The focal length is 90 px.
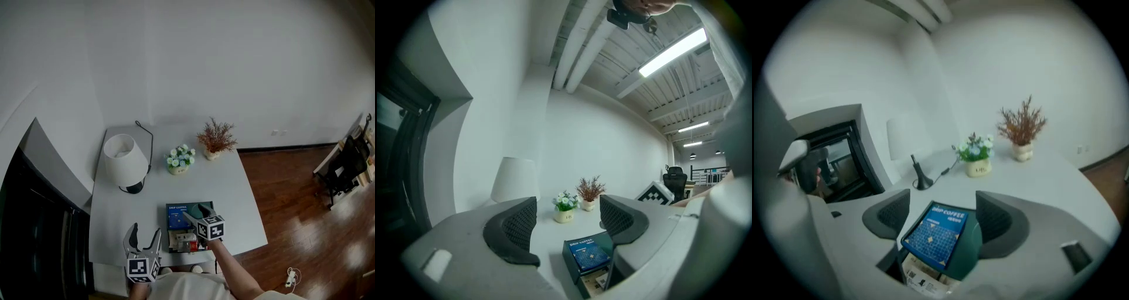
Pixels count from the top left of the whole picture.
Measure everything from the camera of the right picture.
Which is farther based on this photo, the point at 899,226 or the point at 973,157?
the point at 973,157

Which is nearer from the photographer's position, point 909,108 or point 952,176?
point 952,176

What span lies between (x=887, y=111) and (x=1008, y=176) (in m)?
0.882

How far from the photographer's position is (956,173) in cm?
47.4

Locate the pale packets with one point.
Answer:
[922,278]

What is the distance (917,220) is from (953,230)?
92 millimetres

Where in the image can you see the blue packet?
(935, 233)

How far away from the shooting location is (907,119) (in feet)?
1.128

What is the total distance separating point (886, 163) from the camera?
55.7 centimetres

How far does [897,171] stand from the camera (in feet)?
2.035

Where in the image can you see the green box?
(969, 254)

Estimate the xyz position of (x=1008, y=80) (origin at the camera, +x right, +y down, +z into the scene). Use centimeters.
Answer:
(65.2, -67.8, 62.1)

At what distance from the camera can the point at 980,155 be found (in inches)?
13.70

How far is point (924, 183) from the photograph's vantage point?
0.433 m

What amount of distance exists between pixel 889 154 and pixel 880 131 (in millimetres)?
175

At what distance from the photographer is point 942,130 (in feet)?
3.035

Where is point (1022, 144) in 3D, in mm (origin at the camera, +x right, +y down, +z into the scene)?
(371, -19, 324)

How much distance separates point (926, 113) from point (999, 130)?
771mm

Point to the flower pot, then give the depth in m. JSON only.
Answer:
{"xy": [977, 169], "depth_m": 0.367}

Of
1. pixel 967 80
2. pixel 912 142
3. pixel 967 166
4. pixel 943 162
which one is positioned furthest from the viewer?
pixel 967 80

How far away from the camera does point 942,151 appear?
1.002 meters
